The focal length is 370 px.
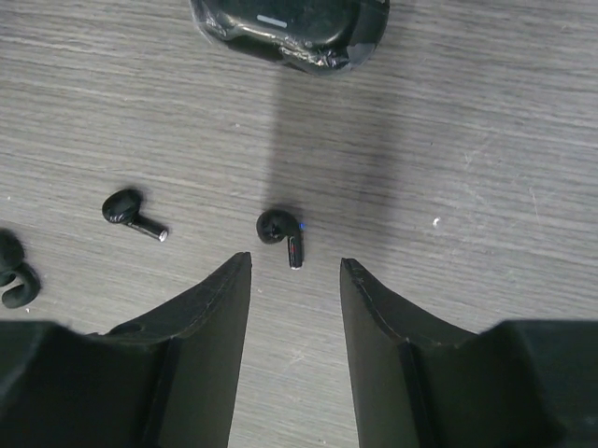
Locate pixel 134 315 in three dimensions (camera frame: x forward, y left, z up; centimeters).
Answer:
(21.2, 9.7, -5.3)

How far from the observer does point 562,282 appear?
0.506ft

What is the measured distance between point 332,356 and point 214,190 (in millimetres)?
106

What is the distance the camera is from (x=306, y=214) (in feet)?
0.541

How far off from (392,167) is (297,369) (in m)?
0.124

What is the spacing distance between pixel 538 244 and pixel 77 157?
0.700 ft

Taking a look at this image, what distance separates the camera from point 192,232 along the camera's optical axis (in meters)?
0.181

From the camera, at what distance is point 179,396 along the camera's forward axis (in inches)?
2.48

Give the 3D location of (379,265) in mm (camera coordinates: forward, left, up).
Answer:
(168, -36, -19)

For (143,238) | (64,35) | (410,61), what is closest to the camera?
(410,61)

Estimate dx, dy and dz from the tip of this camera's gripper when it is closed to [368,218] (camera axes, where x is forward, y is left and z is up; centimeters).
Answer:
(1.1, -3.3, 2.0)

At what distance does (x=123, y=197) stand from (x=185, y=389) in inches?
5.13

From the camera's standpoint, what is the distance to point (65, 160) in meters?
0.179

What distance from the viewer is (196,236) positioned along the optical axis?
0.595 feet

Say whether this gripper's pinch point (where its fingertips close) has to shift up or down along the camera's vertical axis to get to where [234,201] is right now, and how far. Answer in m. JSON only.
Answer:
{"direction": "up", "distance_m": 0.028}

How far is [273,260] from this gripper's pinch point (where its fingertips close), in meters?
0.031

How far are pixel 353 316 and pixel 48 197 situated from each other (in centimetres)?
17.5

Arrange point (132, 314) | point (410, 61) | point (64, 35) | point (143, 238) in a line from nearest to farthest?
point (410, 61) → point (64, 35) → point (143, 238) → point (132, 314)

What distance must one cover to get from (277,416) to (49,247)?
165 millimetres

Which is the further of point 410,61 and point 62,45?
point 62,45

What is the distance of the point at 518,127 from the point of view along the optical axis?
13.4cm

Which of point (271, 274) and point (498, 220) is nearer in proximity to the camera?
point (498, 220)

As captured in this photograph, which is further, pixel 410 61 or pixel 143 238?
pixel 143 238

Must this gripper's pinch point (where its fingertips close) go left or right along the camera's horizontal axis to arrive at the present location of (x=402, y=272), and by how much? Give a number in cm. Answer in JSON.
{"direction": "right", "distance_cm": 4.9}

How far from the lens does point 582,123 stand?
13.0 cm

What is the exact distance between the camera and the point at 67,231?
0.197 m

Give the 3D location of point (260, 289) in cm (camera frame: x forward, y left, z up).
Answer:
(18.7, 2.0, -3.4)
